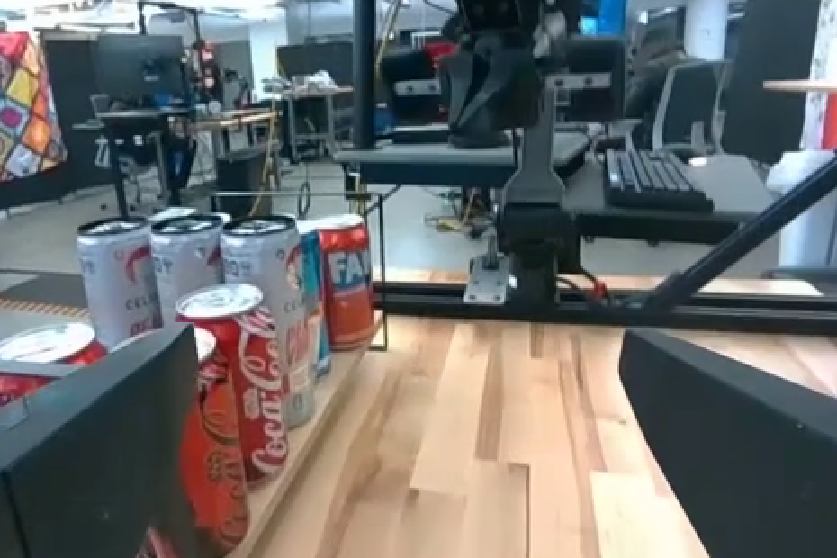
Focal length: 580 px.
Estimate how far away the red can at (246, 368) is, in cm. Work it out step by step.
Actual size: about 12.6 cm
Edges: (212, 286), (285, 460)
Apparent size = sqrt((285 - 212)^2 + (460 - 286)^2) = 189 px
Distance from the camera = focal length * actual size / apparent size = 580 * 12.6 / 189 = 38.7 cm
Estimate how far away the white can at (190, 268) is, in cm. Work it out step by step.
Actual size: about 4.8 cm
Edges: (153, 268), (220, 268)
Apparent size = 220 - 153 = 67 px
Distance from the camera = focal length * actual size / apparent size = 580 * 4.8 / 67 = 41.6 cm
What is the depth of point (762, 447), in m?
0.074
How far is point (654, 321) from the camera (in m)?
0.678
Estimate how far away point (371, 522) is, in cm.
40.7
